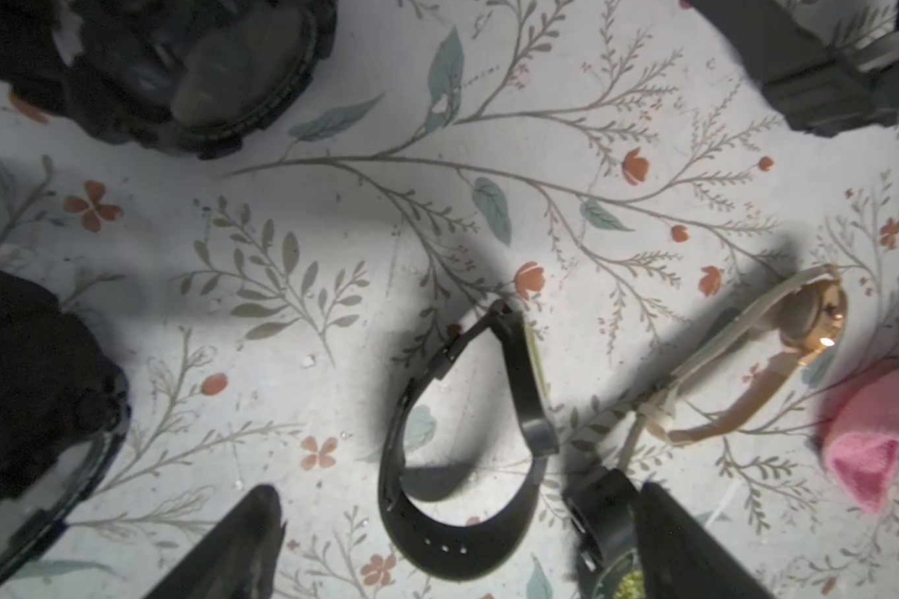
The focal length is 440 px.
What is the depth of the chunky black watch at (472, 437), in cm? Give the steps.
Real size ≈ 8.1 cm
Edges: (426, 572), (516, 312)
Apparent size = √((516 - 426)² + (572 - 312)²) = 275 px
Depth = focal length × real size / apparent size = 440 × 8.1 / 275 = 13.0 cm
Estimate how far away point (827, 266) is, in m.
0.17
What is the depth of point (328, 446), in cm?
14.5
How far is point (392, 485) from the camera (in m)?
0.14
